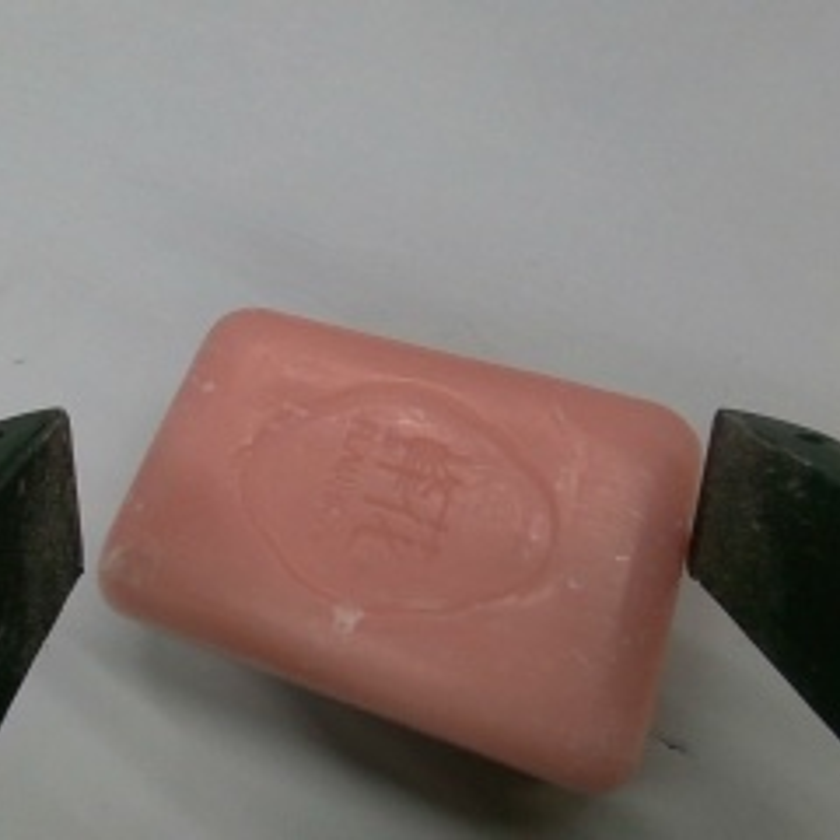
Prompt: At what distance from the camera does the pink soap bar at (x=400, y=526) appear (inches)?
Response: 4.2 in

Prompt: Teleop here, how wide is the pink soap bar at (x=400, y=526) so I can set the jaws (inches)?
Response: 2.1 in

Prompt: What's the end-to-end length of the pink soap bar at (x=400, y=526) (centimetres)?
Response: 7.7 cm

